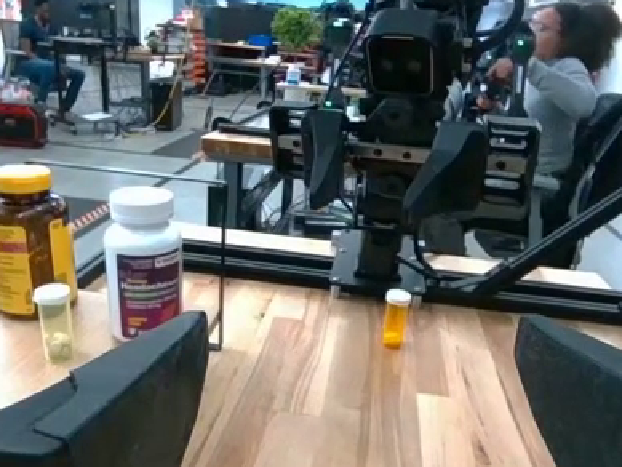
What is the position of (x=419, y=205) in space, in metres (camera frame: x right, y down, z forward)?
(0.067, -0.017, 0.316)

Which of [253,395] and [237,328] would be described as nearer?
[253,395]

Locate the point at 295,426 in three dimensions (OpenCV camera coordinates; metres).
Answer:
(-0.013, 0.166, 0.440)

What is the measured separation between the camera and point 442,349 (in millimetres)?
570

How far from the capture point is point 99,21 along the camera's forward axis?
15.768 ft

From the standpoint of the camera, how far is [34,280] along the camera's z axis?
1.548ft

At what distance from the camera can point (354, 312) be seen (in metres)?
0.64

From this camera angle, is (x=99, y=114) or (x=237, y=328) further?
(x=99, y=114)

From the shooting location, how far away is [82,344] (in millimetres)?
460

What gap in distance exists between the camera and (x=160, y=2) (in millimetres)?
4801

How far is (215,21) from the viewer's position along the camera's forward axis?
4806 millimetres

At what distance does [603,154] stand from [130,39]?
4.34 metres

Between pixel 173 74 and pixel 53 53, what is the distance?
3.447 feet

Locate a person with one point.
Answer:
(563, 53)

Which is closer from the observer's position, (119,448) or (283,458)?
(119,448)

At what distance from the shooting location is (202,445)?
0.41 meters

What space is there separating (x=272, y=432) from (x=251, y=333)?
0.16m

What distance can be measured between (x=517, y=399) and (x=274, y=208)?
194.3cm
